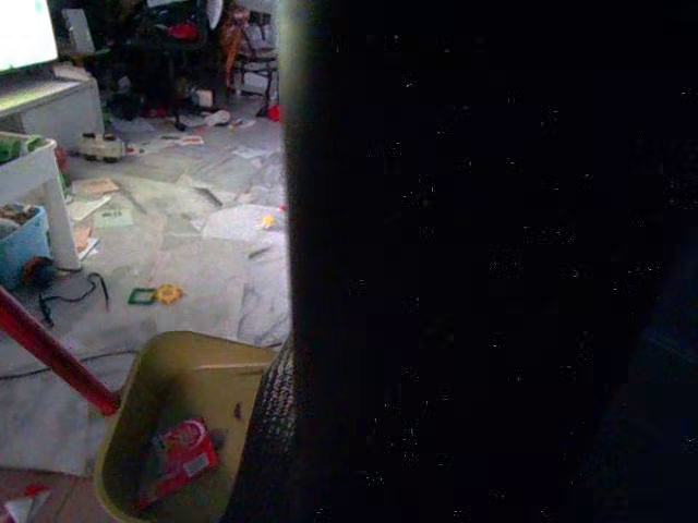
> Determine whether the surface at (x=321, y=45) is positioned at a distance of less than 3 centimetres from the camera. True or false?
False.
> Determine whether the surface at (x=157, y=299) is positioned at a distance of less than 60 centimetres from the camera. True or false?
False.
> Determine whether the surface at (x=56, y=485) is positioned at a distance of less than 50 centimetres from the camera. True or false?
False.
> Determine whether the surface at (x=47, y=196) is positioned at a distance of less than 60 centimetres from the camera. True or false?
False.
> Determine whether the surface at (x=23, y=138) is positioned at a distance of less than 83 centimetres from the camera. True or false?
False.
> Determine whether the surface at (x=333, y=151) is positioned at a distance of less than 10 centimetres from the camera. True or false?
True.
